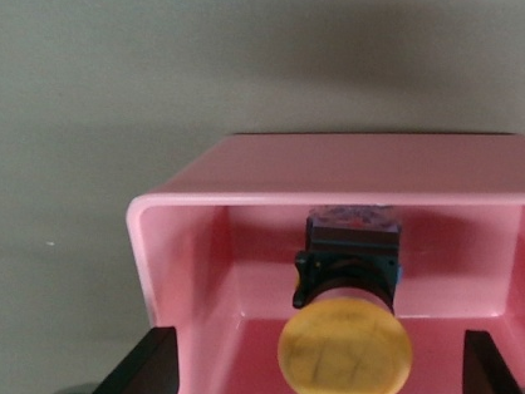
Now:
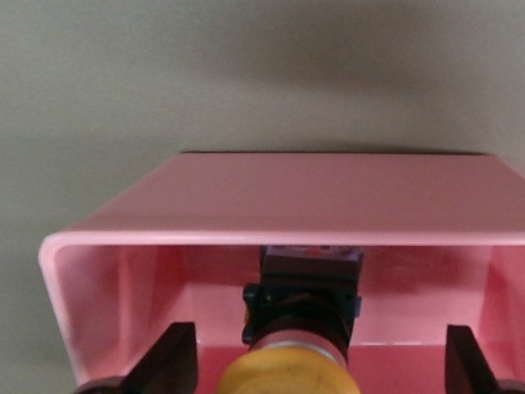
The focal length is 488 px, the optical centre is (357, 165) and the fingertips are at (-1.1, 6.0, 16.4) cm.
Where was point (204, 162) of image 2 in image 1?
[252, 141]
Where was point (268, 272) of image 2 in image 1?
[316, 241]
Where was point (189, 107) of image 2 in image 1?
[233, 93]
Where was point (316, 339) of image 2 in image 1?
[367, 294]
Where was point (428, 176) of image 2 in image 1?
[460, 151]
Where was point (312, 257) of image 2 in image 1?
[355, 229]
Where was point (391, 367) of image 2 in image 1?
[427, 337]
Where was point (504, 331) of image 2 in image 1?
out of view
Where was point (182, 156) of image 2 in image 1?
[232, 137]
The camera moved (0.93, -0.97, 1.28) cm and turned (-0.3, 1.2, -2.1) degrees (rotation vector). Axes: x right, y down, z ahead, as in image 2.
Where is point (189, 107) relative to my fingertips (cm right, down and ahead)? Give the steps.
Match in image 1: (233, 93)
Lens distortion: small
Without the rotation = (233, 93) rotated by (0.3, -1.2, 2.1) degrees = (225, 85)
Shift in x = 225 - 189 = 36 px
Pixels from centre = 225 - 357 = -132 px
Depth = (focal length * move right - pixels from centre * move ahead) / shift = (488 * 0.93 - (-132) * 1.28) / 36 = (453.84 - (-168.96)) / 36 = 622.8 / 36 = 17.3 cm
Right of the camera = (x - centre x) * depth / focal length = (189 - 357) * 17.3 / 488 = -6.0 cm
Down from the camera = (y - centre y) * depth / focal length = (107 - 165) * 17.3 / 488 = -2.1 cm
Offset = (right, down, depth) - fingertips = (-6.0, -2.1, 17.3) - (-1.1, 6.0, 16.4) = (-4.9, -8.1, 0.9) cm
Would closing now pinch that exact spot? no
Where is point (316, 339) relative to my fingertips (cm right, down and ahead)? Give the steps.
Match in image 1: (367, 294)
Lens distortion: small
Without the rotation = (367, 294) rotated by (0.3, -1.2, 2.1) degrees = (352, 291)
Shift in y = 291 - 339 = -48 px
Pixels from centre = 291 - 165 = 126 px
Depth = (focal length * move down - pixels from centre * move ahead) / shift = (488 * (-0.97) - 126 * 1.28) / (-48) = (-473.36 - 161.28) / (-48) = -634.64 / (-48) = 13.2 cm
Right of the camera = (x - centre x) * depth / focal length = (316 - 357) * 13.2 / 488 = -1.1 cm
Down from the camera = (y - centre y) * depth / focal length = (339 - 165) * 13.2 / 488 = 4.7 cm
Offset = (right, down, depth) - fingertips = (-1.1, 4.7, 13.2) - (-1.1, 6.0, 16.4) = (0.0, -1.3, -3.2) cm
Would closing now pinch that exact spot? maybe
